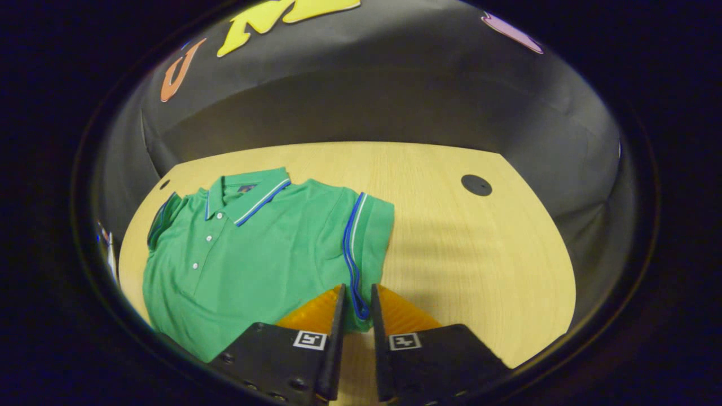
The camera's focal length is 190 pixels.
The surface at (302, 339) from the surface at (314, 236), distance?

Taking depth into account, the surface at (302, 339) and the surface at (314, 236) are 14 cm apart.

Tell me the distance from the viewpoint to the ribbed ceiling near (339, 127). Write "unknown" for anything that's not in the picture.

unknown

